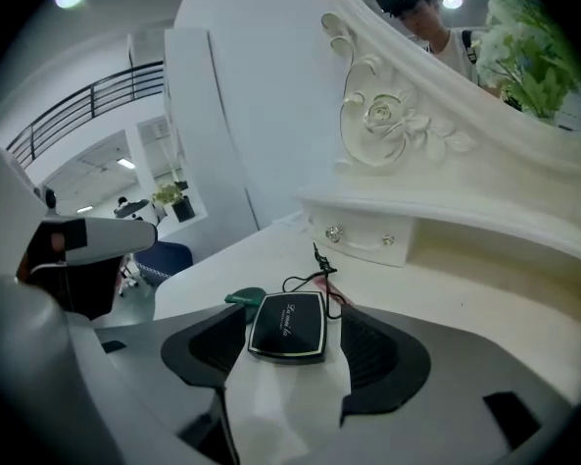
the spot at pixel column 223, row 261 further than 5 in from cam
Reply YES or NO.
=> YES
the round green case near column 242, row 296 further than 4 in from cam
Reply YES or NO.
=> YES
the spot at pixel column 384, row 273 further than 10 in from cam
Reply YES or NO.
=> NO
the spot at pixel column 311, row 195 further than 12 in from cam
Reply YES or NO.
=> NO
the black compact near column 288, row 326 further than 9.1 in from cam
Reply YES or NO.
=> NO
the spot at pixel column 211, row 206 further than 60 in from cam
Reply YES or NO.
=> NO
